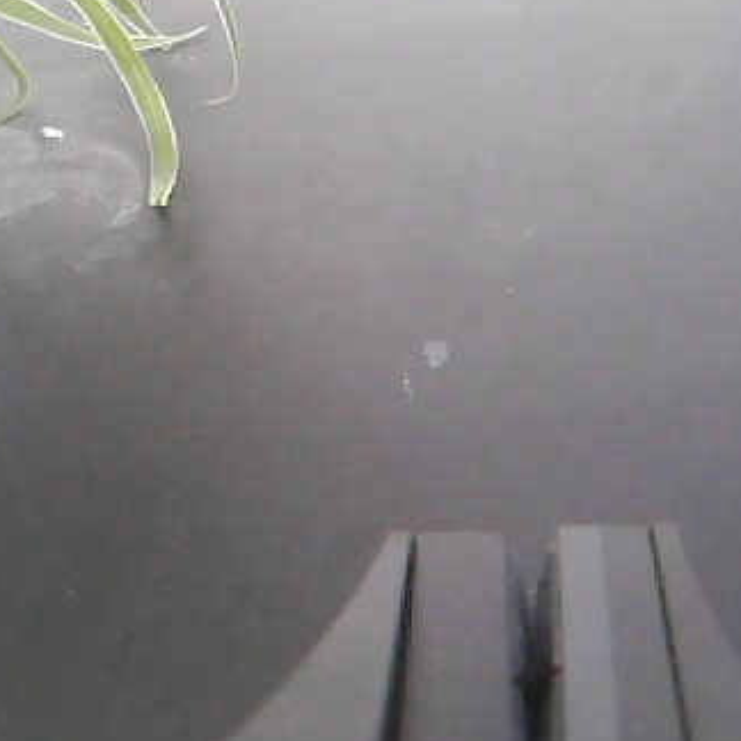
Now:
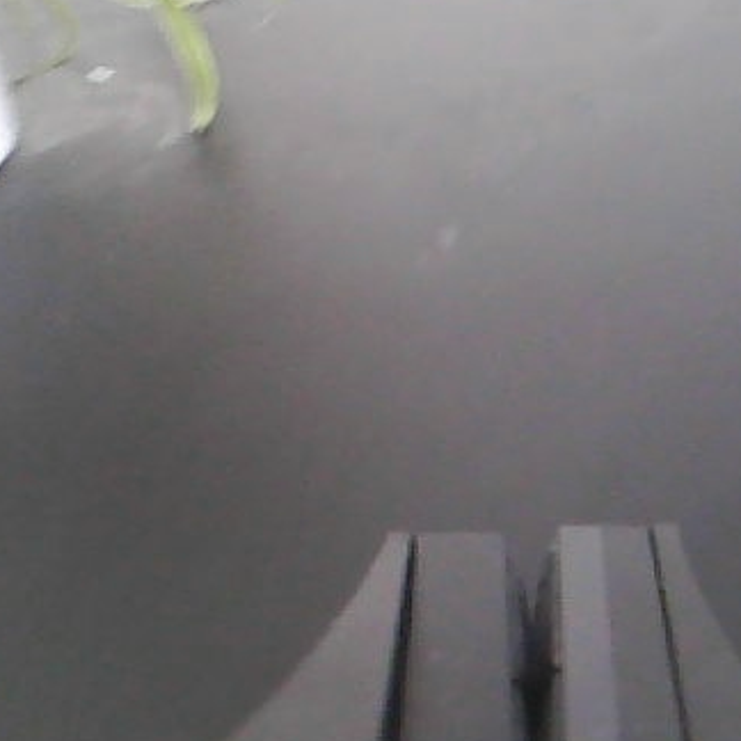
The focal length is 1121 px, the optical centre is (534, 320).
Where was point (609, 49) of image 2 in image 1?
[621, 109]
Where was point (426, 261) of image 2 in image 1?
[414, 380]
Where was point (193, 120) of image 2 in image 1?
[151, 191]
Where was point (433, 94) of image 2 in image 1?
[423, 162]
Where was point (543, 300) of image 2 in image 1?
[552, 436]
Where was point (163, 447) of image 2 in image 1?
[94, 633]
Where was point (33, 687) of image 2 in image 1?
out of view
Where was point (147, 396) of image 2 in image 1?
[80, 559]
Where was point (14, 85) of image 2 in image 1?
out of view
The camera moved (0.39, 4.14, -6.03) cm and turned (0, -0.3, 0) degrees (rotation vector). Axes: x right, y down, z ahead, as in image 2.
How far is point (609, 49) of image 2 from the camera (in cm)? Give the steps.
In image 1: (621, 109)
Lens distortion: small
Corrected for the turn = (621, 109) rotated by (0, 0.3, 0) degrees = (627, 109)
Disparity in y = 109 - 49 = 60 px
Pixels from centre = 109 - 320 = -211 px
Depth = (focal length * move down - pixels from centre * move ahead) / disparity = (1121 * 4.14 - (-211) * (-6.03)) / 60 = (4640.94 - 1272.33) / 60 = 3368.61 / 60 = 56.1 cm
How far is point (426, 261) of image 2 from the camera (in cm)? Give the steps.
In image 1: (414, 380)
Lens distortion: small
Corrected for the turn = (414, 380) rotated by (0, 0.3, 0) degrees = (420, 380)
Disparity in y = 380 - 261 = 119 px
Pixels from centre = 380 - 320 = 60 px
Depth = (focal length * move down - pixels from centre * move ahead) / disparity = (1121 * 4.14 - 60 * (-6.03)) / 119 = (4640.94 - (-361.8)) / 119 = 5002.74 / 119 = 42.0 cm
